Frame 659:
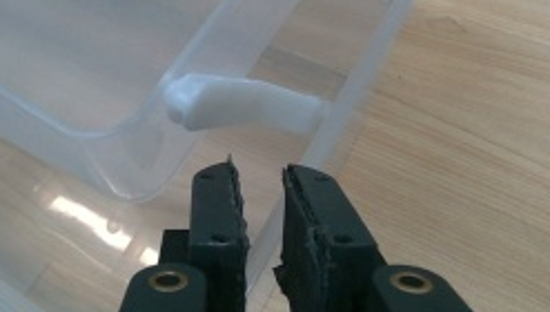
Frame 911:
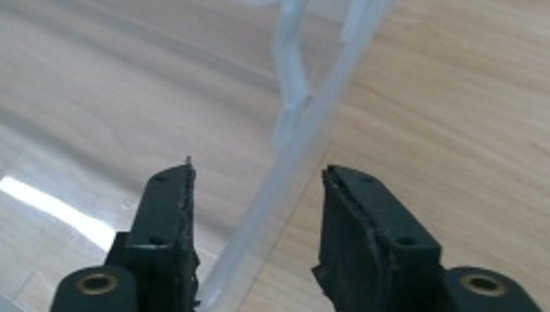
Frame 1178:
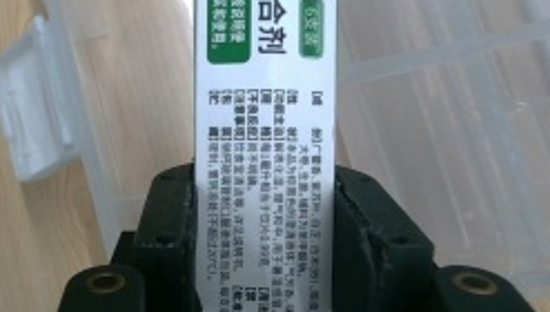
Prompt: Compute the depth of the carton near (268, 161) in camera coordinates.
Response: 9 cm.

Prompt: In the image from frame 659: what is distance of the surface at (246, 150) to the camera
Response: 24 cm.

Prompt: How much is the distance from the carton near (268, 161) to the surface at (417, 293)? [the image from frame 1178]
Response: 4 cm.

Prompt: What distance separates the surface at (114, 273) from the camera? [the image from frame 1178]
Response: 7 cm.

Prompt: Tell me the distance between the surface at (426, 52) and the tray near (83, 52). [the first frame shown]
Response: 19 cm.

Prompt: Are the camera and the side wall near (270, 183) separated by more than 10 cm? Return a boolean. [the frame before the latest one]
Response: True

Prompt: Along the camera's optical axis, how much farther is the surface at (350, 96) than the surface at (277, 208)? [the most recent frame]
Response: 25 cm.

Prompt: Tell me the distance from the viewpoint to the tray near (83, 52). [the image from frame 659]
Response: 27 cm.

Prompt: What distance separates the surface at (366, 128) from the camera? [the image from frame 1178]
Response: 34 cm.

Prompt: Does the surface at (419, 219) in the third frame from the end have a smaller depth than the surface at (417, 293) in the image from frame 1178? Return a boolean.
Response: False

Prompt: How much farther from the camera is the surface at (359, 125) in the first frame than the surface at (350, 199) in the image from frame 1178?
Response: 16 cm.

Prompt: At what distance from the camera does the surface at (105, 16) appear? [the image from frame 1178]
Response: 32 cm.

